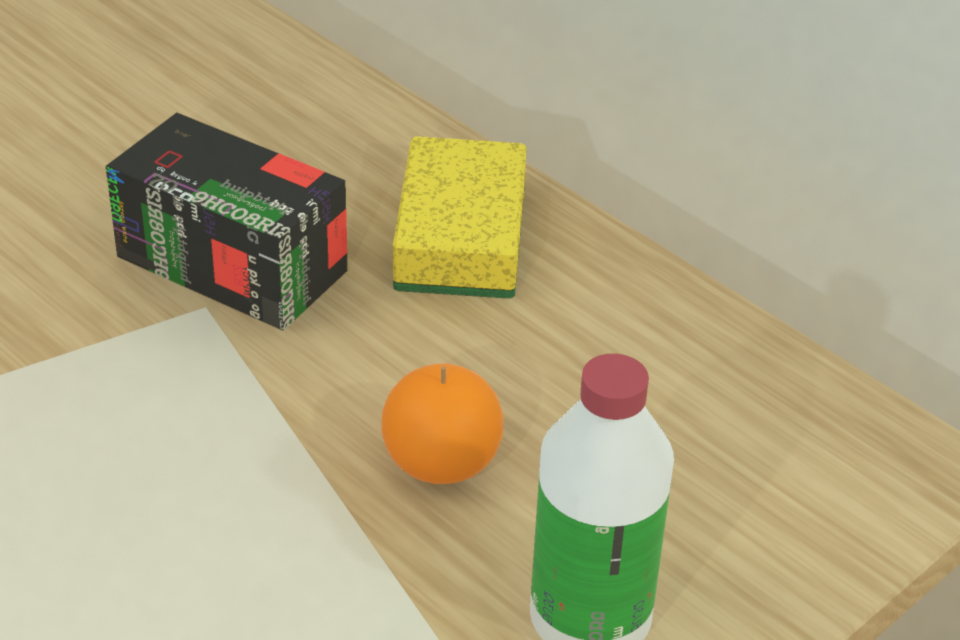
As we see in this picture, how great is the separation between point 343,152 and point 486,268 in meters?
0.176

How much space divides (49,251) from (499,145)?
288mm

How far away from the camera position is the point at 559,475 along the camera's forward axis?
0.845 metres

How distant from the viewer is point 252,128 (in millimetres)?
1245

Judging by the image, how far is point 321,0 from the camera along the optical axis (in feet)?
4.954

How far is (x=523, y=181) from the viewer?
3.775 ft

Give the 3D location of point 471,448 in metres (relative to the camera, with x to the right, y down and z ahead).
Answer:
(-0.004, 0.067, 0.965)

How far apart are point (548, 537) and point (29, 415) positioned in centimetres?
32.7

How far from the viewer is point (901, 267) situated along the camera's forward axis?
1.169 metres

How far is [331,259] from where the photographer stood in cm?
110.9

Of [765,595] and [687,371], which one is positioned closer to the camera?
[765,595]

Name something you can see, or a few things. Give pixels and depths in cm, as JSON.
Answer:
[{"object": "box", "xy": [229, 219], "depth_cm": 105.7}]

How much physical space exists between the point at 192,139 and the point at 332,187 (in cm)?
9.8

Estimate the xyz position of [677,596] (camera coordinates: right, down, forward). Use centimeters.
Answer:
(10.1, 14.1, 94.4)

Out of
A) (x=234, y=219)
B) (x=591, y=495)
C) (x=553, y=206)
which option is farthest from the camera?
(x=553, y=206)

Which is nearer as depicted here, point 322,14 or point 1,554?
point 1,554

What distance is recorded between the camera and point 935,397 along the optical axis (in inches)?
47.21

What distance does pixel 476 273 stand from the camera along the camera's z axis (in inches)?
43.53
